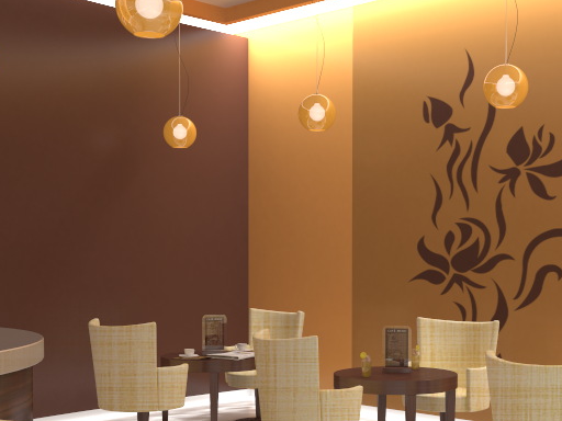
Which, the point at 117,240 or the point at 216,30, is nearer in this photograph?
the point at 117,240

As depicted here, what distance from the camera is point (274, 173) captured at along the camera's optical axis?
10095mm

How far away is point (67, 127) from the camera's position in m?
8.90

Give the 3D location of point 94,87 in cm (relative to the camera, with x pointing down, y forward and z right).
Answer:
(-111, 914, -167)

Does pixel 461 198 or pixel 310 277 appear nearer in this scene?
pixel 461 198

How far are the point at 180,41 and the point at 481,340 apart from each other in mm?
4387

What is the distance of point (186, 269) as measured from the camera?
32.2ft

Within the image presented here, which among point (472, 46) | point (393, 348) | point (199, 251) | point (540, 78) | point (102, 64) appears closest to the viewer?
point (393, 348)

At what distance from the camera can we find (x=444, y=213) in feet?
27.7

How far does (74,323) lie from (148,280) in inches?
36.3

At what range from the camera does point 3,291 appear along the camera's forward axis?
8320mm

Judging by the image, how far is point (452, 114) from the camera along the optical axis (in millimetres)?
8399

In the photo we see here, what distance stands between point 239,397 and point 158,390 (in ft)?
10.5

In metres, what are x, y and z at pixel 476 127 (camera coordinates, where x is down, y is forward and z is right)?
(-0.70, 8.20, 1.66)

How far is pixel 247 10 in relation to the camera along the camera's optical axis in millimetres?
9810

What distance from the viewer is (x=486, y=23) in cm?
817

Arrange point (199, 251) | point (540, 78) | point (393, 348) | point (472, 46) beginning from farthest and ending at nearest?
1. point (199, 251)
2. point (472, 46)
3. point (540, 78)
4. point (393, 348)

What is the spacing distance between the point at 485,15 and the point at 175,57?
319 centimetres

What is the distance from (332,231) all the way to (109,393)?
3.01 metres

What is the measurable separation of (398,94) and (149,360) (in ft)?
11.1

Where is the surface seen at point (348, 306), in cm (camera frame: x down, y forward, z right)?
(92, 924, 64)

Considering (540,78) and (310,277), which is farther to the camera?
(310,277)

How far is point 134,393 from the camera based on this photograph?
23.7 ft
